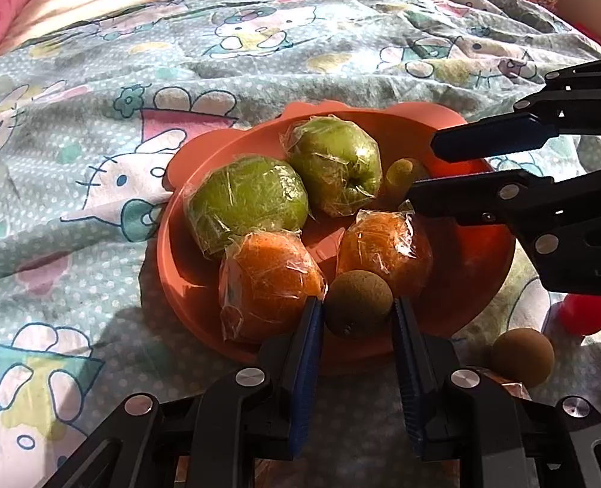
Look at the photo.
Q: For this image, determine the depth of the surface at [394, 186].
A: About 16.8 cm.
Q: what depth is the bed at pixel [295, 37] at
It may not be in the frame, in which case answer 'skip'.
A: About 26.5 cm.
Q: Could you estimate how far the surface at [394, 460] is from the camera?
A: About 11.6 cm.
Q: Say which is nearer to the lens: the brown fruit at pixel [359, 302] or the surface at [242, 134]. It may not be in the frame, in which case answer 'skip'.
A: The brown fruit at pixel [359, 302].
